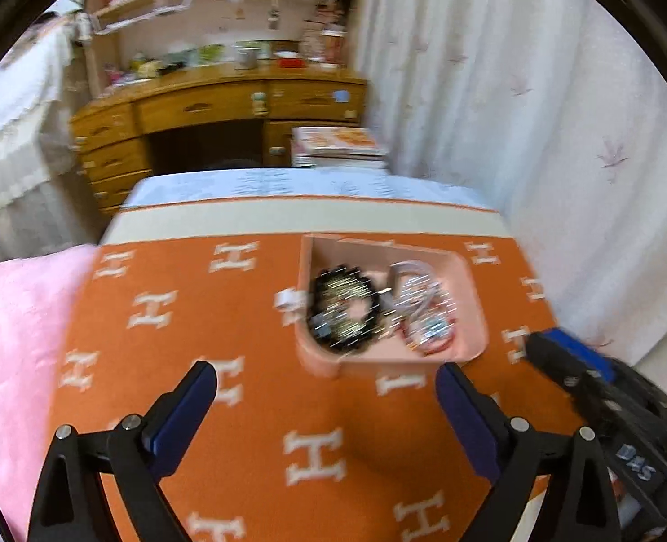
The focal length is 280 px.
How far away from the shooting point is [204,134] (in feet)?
3.328

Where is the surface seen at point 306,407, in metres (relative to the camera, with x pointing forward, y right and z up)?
(0.219, -0.023, -0.118)

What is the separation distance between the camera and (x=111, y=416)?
173 millimetres

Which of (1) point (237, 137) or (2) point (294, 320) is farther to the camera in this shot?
(1) point (237, 137)

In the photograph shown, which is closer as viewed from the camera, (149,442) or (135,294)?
(149,442)

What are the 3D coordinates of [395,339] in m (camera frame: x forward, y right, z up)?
(0.270, 0.063, -0.069)

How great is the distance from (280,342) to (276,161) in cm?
92.9

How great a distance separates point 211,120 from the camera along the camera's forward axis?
823mm

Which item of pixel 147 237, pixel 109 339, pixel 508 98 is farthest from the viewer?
pixel 508 98

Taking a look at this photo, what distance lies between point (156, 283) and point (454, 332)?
1.133 feet

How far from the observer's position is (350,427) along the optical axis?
212mm

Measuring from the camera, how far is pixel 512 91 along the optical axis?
374 mm

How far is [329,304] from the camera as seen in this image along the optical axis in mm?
277

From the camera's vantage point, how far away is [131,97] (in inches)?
25.46

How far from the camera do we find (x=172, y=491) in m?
0.147

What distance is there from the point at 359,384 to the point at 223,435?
131mm

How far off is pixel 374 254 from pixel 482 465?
252mm

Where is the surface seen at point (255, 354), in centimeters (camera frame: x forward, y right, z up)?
(24.4, -7.3, -7.8)

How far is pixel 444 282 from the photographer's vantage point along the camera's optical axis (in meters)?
0.319

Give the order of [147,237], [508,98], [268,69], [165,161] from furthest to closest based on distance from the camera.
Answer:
[165,161]
[268,69]
[508,98]
[147,237]

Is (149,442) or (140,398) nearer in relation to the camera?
(149,442)

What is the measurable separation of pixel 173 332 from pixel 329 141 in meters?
0.706
